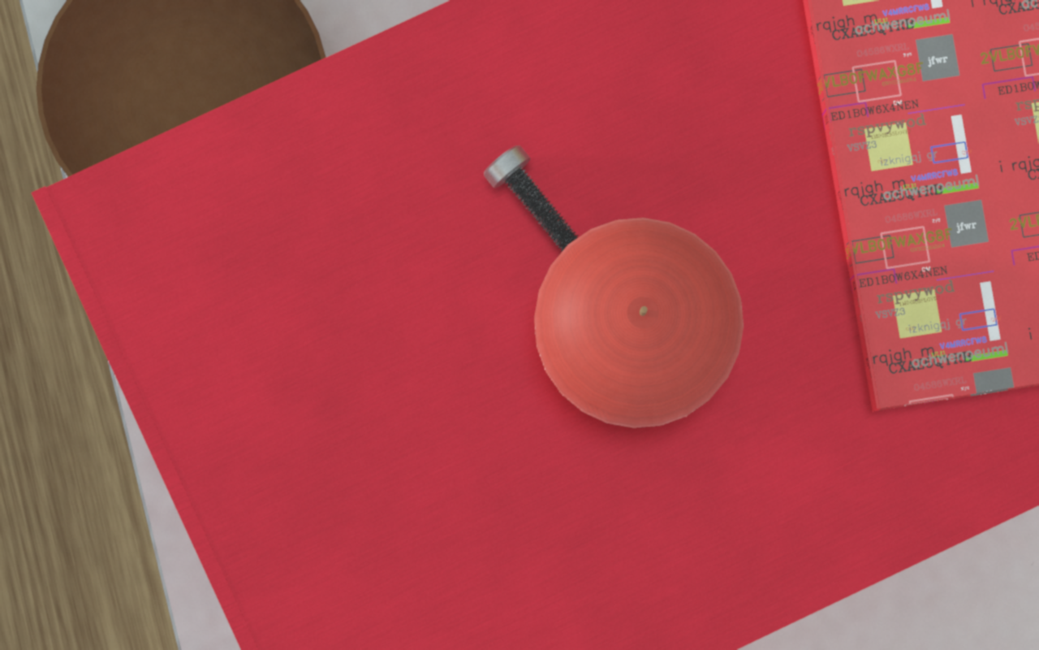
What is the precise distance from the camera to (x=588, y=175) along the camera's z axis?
3.789ft

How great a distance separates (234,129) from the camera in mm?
1156

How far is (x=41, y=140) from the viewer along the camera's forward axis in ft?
8.493

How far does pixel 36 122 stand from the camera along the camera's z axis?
2591mm

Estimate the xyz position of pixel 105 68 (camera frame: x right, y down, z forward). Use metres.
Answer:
(-0.248, -0.154, 1.719)

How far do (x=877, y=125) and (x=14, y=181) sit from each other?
5.128 feet

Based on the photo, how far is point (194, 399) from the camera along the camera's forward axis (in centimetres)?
114.5

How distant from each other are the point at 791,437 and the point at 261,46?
0.669 m

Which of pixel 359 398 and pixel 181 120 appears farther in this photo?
pixel 181 120

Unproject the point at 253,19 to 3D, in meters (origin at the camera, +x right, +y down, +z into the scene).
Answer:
(-0.159, -0.183, 1.717)

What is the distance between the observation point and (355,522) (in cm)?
114.0

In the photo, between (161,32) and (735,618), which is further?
(161,32)

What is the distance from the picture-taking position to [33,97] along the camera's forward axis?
259.3 cm

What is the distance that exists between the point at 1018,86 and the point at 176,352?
1.156 ft

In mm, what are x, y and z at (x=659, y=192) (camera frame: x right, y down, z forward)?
(56, -53, 1154)

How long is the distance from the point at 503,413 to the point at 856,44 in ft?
0.669

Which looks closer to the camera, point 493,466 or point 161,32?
point 493,466

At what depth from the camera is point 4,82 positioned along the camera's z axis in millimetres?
2594

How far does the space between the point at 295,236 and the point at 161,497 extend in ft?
1.905

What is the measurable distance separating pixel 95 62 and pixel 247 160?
585 mm

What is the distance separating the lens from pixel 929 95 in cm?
114.3
